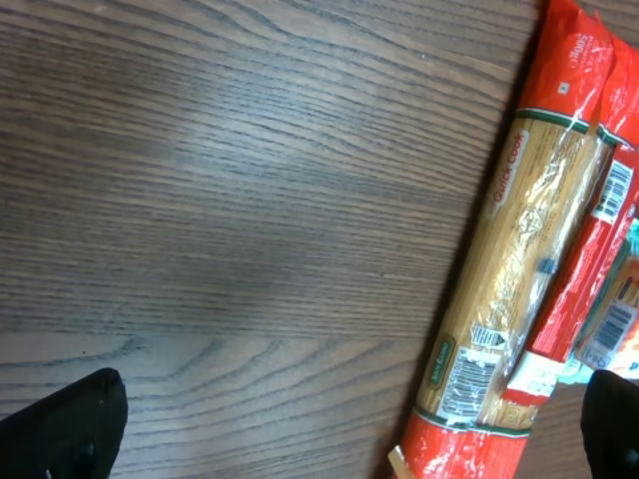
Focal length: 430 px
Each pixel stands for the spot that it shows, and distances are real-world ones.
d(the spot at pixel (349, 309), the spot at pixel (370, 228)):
1.8 in
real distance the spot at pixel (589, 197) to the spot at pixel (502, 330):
3.4 in
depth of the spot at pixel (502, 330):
9.3 in
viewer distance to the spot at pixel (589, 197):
8.9 in
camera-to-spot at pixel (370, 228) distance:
9.2 in
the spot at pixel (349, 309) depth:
9.4 in
